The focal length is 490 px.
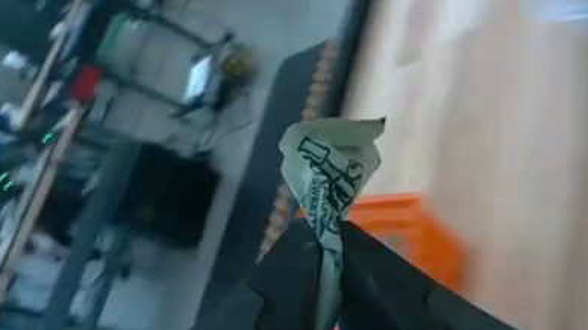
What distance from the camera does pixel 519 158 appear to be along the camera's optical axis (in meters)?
0.301

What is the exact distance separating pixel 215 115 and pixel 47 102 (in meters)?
1.073

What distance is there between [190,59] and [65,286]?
180.8 centimetres

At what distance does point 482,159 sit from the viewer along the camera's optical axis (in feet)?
1.058

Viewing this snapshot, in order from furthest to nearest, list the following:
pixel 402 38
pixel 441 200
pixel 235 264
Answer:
pixel 235 264 > pixel 402 38 > pixel 441 200

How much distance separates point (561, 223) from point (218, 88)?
10.205 feet

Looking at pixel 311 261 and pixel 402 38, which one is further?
pixel 402 38

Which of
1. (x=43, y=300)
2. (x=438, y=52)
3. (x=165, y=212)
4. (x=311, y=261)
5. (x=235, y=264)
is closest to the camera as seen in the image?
(x=311, y=261)

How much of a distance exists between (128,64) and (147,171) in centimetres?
119.7

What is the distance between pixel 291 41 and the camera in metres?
2.671

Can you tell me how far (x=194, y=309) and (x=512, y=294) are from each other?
2.292 meters

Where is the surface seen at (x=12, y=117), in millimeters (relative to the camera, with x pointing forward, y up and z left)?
(3107, 309, 1824)

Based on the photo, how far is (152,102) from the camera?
3439 millimetres

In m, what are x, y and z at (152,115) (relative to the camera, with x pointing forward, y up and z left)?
(3.435, 0.348, 1.004)

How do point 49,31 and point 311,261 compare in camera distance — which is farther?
point 49,31

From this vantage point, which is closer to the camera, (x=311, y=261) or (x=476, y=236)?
(x=311, y=261)

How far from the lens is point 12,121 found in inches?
122.10

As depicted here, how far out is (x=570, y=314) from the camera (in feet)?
0.801

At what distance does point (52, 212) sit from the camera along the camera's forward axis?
10.262ft

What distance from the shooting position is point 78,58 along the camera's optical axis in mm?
3165

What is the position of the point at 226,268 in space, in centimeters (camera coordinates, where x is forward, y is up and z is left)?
(228.8, -48.3, 31.6)

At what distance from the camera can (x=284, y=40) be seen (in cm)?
275.6

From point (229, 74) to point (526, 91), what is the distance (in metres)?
3.018
